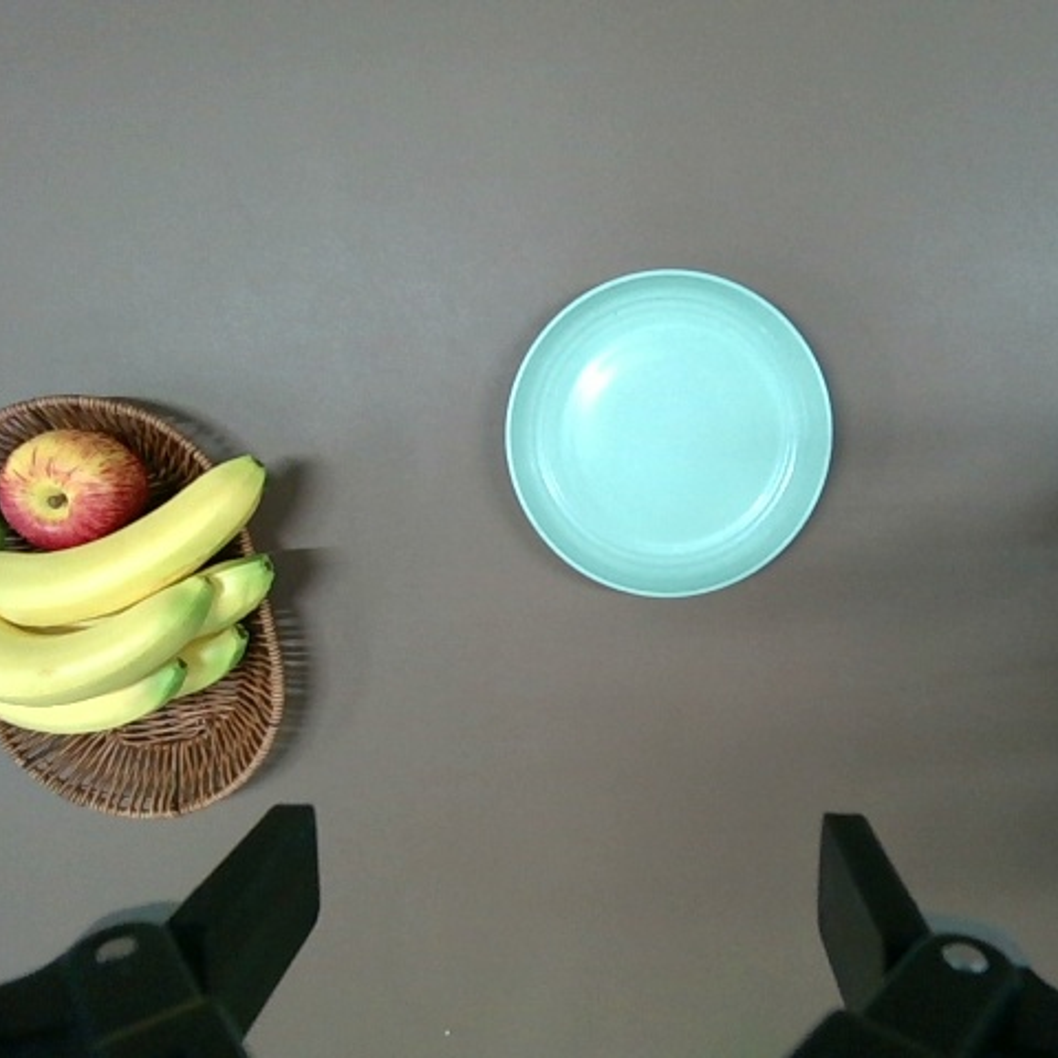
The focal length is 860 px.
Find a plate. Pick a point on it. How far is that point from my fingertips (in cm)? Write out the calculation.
Where the fingertips would meet: pixel (570, 861), depth ~ 16.4 cm
Plate: pixel (668, 424), depth ~ 53.6 cm
Ahead = object depth - fingertip depth = 53.6 - 16.4 = 37.2 cm
Right of the fingertips ~ 3.8 cm
Down from the fingertips ~ -13.4 cm
Straight-line distance = sqrt(ahead**2 + right**2 + down**2) = sqrt(37.2**2 + 3.8**2 + (-13.4)**2) = 39.7 cm
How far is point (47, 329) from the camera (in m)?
0.537
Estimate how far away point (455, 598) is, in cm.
56.7
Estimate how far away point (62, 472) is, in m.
0.483
